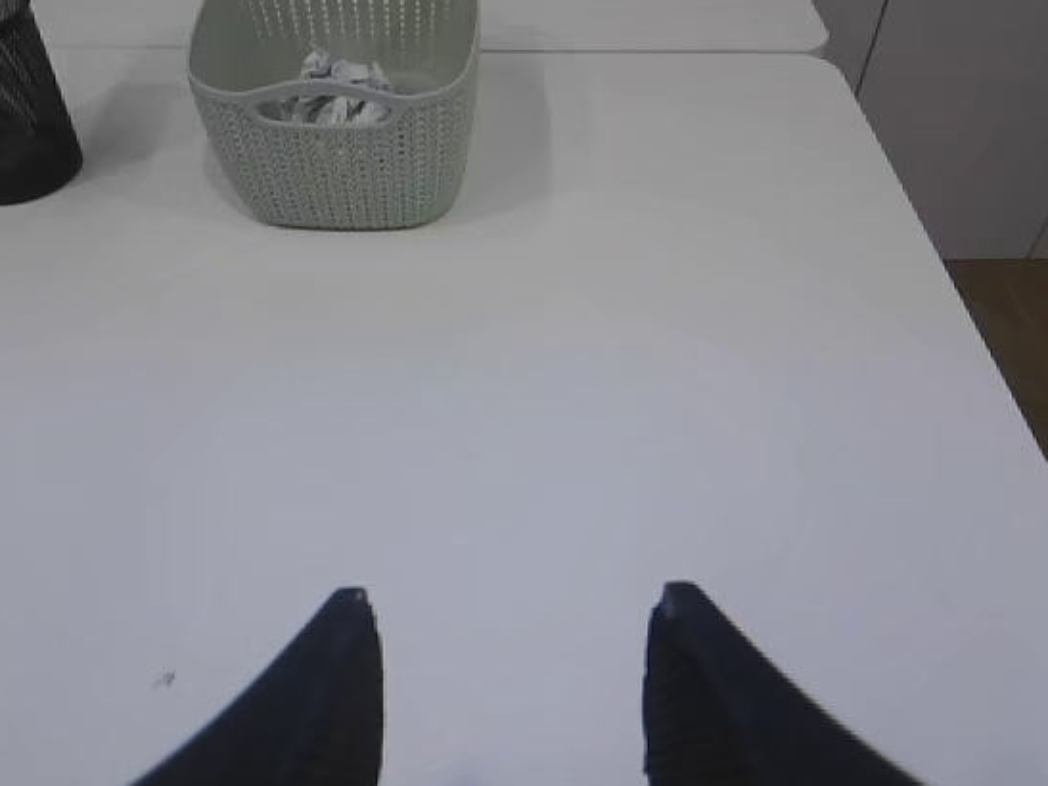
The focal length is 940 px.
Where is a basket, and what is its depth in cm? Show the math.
Position in the image: (403, 135)
Opposite edges: (198, 112), (474, 112)
Span in pixels = 474 - 198 = 276 px
Actual span ≈ 14.4 cm
Distance = focal length · actual span / span in pixels = 940 · 14.4 / 276 = 49.0 cm
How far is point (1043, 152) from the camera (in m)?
1.50
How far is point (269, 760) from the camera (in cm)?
7.9
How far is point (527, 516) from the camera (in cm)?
41.5
